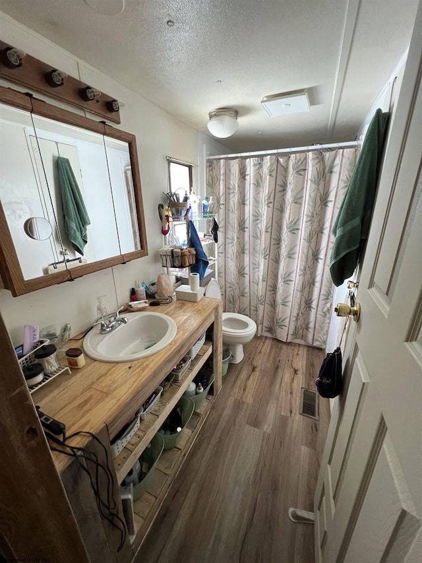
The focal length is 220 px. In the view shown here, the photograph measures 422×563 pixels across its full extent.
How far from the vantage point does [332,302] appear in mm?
2213

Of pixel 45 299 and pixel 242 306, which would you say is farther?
pixel 242 306

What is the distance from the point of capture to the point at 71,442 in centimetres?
67

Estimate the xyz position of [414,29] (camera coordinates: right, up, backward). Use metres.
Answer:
(0.55, 0.68, -0.61)

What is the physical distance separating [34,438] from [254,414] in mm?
1598

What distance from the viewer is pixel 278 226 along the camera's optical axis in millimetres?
2273

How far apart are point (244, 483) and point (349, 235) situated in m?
1.52

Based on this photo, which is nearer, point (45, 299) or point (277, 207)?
point (45, 299)

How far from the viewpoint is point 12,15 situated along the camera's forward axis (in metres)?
0.83

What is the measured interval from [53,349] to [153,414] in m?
0.56

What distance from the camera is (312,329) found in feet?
7.78

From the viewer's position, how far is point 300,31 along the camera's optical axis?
2.99 feet

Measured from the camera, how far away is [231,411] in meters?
1.72

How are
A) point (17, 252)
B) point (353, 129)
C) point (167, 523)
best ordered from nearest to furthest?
point (17, 252), point (167, 523), point (353, 129)

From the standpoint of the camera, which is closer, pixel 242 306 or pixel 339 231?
pixel 339 231

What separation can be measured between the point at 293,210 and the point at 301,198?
4.5 inches

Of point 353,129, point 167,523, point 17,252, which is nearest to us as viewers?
point 17,252

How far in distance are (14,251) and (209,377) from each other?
56.4 inches

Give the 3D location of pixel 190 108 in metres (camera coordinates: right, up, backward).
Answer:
(-0.15, 1.24, -1.61)

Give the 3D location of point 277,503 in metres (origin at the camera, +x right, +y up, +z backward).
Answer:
(0.36, -1.19, -1.21)

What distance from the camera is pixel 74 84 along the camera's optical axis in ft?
3.44

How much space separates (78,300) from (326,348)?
2268 mm

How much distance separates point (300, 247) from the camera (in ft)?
7.22
